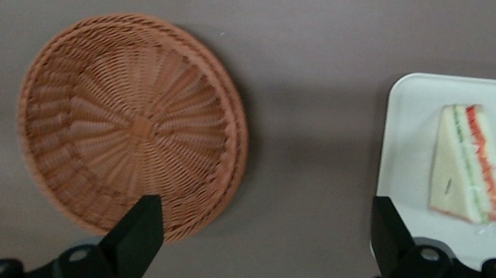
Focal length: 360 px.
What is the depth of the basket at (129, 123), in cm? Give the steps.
Actual size ~ 29.1 cm
Edge pixels: (17, 112), (247, 138)
Size in the image = sqrt((247 - 17)**2 + (138 - 112)**2) = 231 px
Distance = focal length * actual size / size in the image = 360 * 29.1 / 231 = 45.4 cm
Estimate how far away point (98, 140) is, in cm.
48.1
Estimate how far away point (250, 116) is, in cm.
47.4
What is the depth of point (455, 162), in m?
0.451
